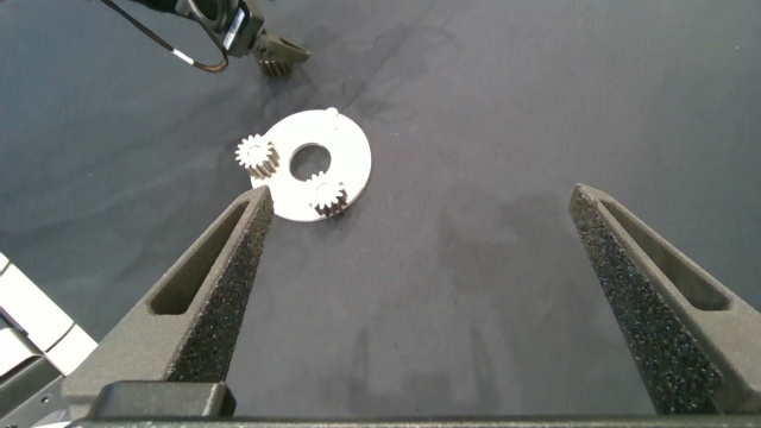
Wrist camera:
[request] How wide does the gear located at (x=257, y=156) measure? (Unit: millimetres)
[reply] 50 millimetres
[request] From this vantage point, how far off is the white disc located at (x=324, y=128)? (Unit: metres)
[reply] 0.445 metres
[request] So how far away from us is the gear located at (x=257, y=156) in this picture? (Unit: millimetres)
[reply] 419 millimetres
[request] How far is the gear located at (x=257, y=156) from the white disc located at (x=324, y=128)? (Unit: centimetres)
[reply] 8.1 centimetres
